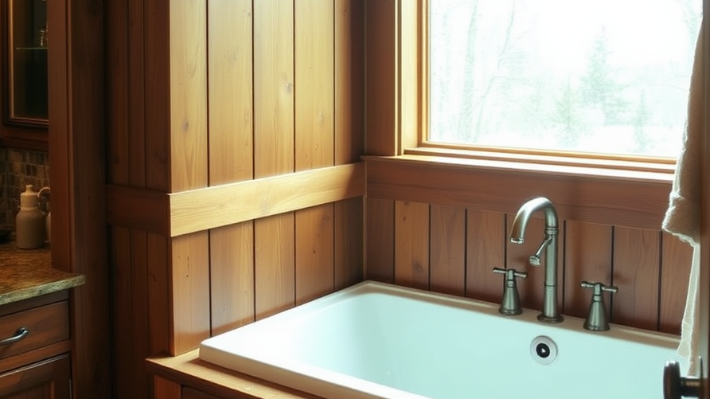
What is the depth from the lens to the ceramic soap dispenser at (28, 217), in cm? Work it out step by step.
Edge pixels: (30, 184), (30, 249)
True span parallel to the image plane ≈ 19.6 cm
Span in pixels = 249 − 184 = 65 px
Focal length ≈ 950 px
Distance from the camera = focal length × true span / span in pixels = 950 × 19.6 / 65 = 286.5 cm
